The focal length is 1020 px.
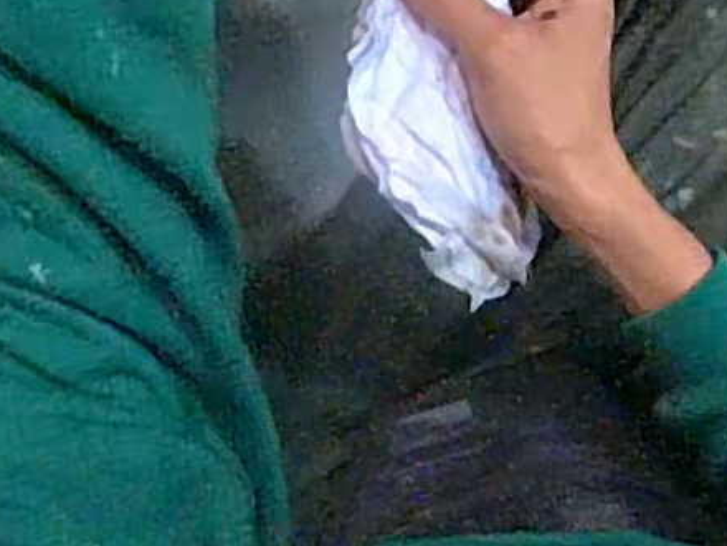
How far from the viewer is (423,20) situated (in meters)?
0.43

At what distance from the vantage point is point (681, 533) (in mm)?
476

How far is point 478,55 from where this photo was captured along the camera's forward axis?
1.305ft

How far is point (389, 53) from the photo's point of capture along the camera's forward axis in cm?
42.7

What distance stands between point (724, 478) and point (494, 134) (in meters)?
0.20

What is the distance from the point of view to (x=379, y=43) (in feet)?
1.39

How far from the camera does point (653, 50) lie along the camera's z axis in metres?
0.63

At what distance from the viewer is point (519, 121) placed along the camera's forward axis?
40.6 cm

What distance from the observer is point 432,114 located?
1.411 ft

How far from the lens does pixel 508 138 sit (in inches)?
16.14

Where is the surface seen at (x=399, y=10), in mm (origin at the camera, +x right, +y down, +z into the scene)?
(16, -107, 425)

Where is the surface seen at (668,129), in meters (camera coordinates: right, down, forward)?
(0.192, -0.090, 0.622)

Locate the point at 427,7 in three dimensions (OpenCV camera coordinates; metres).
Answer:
(0.027, -0.107, 0.419)
